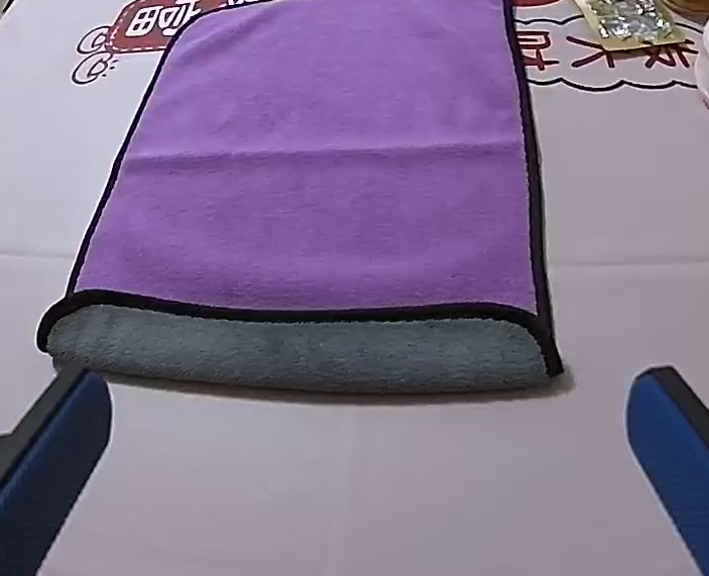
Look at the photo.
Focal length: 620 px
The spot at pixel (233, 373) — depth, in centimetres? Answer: 32.8 centimetres.
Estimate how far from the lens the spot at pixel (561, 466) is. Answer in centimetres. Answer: 28.9 centimetres.
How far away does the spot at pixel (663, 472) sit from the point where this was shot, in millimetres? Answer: 98 millimetres.
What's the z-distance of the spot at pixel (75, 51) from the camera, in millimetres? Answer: 520 millimetres.
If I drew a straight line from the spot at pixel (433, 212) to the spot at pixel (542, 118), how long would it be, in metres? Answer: 0.109 metres.
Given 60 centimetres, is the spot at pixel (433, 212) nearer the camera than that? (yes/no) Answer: Yes.
